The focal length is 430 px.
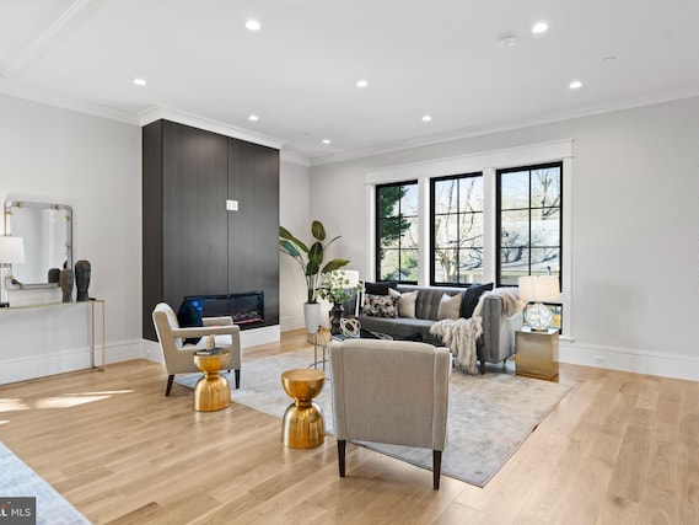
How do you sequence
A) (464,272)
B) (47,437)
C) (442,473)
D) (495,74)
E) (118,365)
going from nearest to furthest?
1. (442,473)
2. (47,437)
3. (495,74)
4. (118,365)
5. (464,272)

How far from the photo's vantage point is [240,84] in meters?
4.35

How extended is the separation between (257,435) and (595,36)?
400cm

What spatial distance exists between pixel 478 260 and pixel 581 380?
2.12 m

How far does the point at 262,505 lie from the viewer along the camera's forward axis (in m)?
2.22

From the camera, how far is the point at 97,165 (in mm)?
5039

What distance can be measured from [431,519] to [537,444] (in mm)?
1241

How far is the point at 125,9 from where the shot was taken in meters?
3.02

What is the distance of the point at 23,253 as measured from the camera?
4.34 metres

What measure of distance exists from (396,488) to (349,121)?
4451 mm

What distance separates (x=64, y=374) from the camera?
15.3 feet

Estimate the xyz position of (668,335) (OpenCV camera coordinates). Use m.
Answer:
(3.38, 0.77, 4.60)

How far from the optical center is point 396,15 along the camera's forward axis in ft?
10.2

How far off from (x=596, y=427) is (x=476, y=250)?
3161 millimetres

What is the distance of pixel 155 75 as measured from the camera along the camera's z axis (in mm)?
4147

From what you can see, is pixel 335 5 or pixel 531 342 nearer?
pixel 335 5

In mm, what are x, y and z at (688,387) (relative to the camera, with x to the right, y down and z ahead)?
(3280, 1212, 4208)

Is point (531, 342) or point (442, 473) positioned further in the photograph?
point (531, 342)

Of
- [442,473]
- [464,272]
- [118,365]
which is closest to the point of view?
[442,473]

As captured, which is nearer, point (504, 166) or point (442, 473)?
point (442, 473)

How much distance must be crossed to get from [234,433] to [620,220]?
15.0 ft

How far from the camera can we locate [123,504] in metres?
2.23

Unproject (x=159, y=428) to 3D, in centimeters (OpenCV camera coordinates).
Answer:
(-143, 125, 322)
